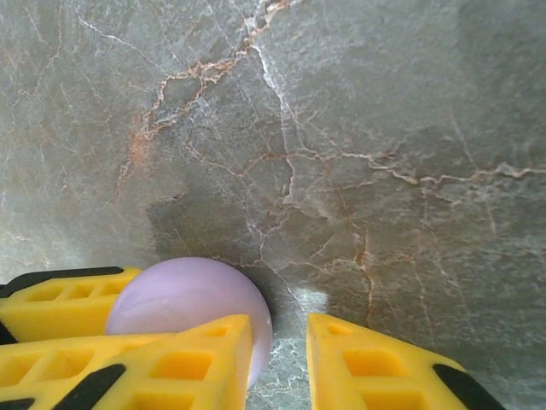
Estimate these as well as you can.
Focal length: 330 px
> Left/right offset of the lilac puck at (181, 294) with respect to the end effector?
Left 0.027 metres
